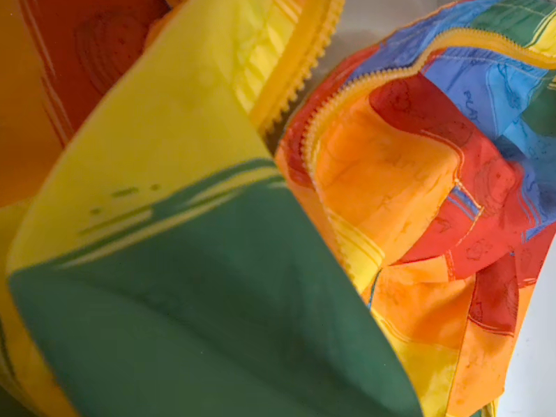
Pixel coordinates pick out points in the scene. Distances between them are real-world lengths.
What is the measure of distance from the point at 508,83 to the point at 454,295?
12.9 centimetres

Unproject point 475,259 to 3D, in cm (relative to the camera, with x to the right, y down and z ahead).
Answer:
(12.3, 2.9, 27.1)

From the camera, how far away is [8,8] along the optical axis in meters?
0.182

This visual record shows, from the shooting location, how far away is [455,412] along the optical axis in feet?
0.927

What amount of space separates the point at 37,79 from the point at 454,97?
177 millimetres

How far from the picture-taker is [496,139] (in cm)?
27.1

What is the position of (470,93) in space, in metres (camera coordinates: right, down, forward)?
(0.105, -0.059, 0.246)

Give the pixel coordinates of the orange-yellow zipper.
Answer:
(312, 53)

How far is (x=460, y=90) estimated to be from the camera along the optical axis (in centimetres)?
24.2

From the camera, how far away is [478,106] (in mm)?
254

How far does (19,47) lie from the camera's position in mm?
184

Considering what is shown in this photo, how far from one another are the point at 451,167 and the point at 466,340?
0.424ft

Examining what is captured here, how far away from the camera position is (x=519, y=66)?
0.254 meters

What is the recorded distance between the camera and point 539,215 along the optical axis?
10.68 inches
